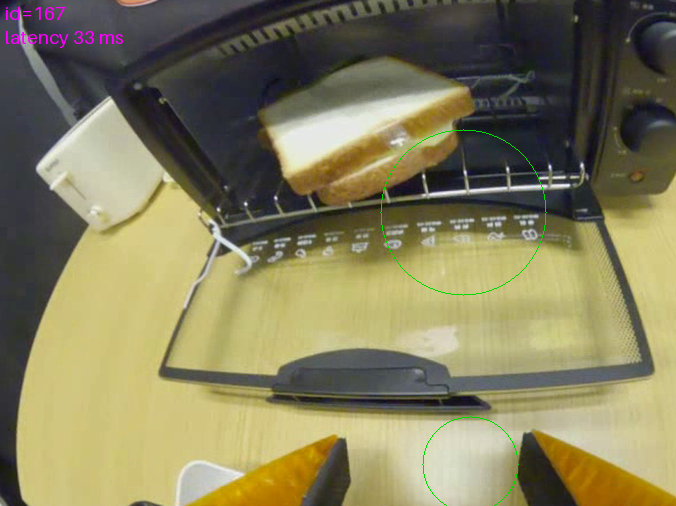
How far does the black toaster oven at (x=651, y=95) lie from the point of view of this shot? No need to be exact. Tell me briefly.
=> From the lens, the black toaster oven at (x=651, y=95) is about 5 in away.
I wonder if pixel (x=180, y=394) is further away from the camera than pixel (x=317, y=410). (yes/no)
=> yes
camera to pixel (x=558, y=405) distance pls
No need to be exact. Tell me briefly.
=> The distance between the lens and pixel (x=558, y=405) is 5 in.
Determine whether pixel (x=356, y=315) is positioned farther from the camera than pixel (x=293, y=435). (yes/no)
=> yes
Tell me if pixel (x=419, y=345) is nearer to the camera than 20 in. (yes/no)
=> yes
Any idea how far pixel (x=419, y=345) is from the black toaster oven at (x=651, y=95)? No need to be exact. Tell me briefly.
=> Measured in 3D, the distance from pixel (x=419, y=345) to the black toaster oven at (x=651, y=95) is 8 in.
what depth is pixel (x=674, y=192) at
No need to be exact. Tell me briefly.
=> The z-distance from the camera to pixel (x=674, y=192) is 8 in.
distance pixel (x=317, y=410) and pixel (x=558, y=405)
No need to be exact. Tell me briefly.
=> The distance of pixel (x=317, y=410) from pixel (x=558, y=405) is about 5 in.
